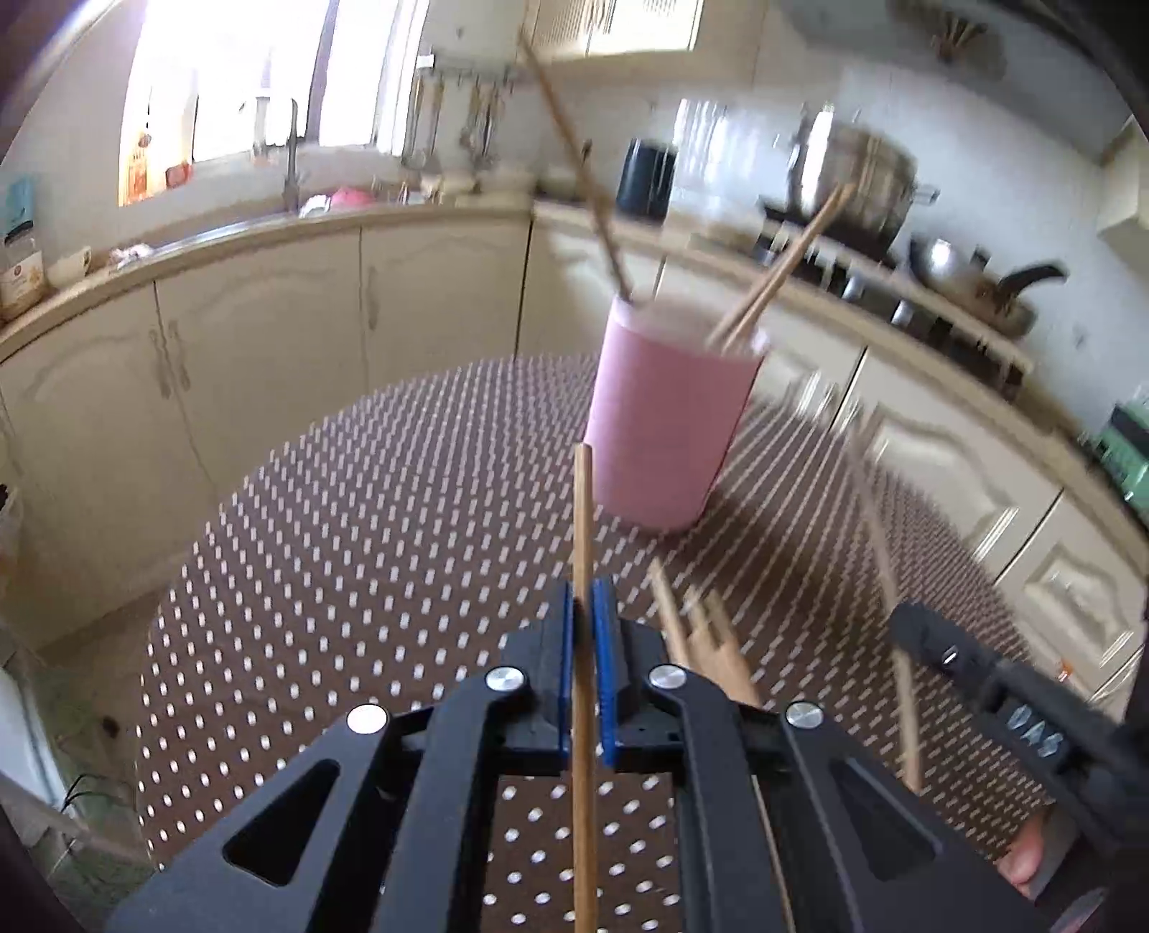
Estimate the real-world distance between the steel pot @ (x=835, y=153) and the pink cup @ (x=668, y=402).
I get 33.8 in.
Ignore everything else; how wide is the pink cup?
Probably around 3.0 in.
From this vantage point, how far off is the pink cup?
It's roughly 7.9 in from the lens.
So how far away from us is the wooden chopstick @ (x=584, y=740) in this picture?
The depth is 4.2 in.
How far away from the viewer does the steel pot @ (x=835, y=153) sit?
Estimated at 22.9 in.
